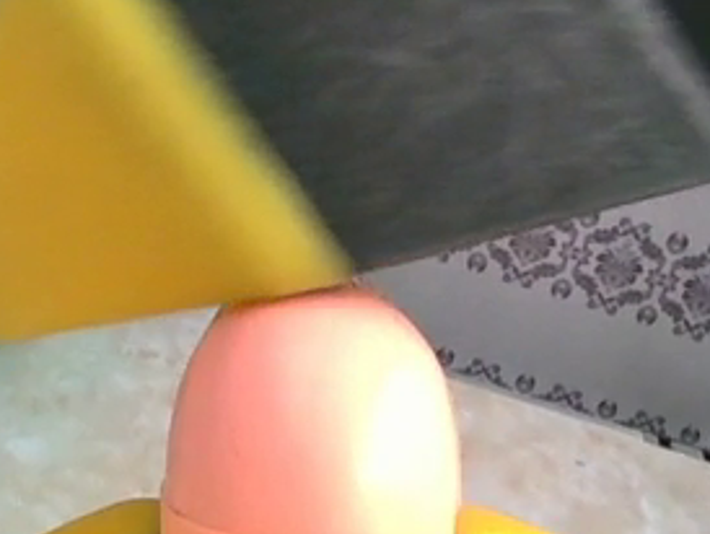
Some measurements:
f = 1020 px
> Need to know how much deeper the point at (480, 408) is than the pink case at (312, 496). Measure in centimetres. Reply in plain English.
By about 56.4 cm.
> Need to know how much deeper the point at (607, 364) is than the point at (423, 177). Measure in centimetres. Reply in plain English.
By about 64.7 cm.
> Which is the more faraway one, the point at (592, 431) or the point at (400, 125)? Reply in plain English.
The point at (592, 431), I'd say.
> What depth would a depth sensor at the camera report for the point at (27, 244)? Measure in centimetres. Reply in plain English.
Looks like 8.1 cm.
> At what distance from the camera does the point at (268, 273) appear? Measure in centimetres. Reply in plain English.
Close to 7.3 cm.
